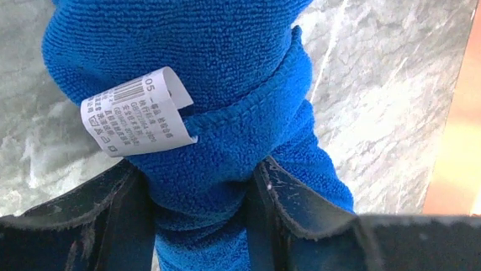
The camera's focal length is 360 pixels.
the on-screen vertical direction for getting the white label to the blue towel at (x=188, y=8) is up
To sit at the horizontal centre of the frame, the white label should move right.
